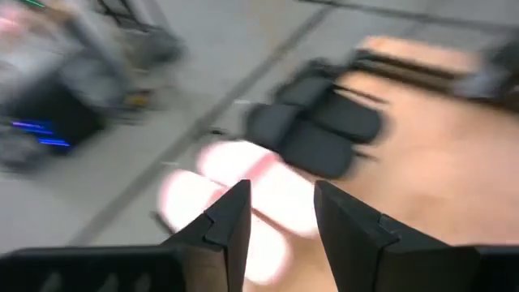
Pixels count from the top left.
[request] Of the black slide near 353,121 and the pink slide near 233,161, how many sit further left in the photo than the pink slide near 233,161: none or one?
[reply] None
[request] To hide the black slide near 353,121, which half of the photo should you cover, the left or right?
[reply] Right
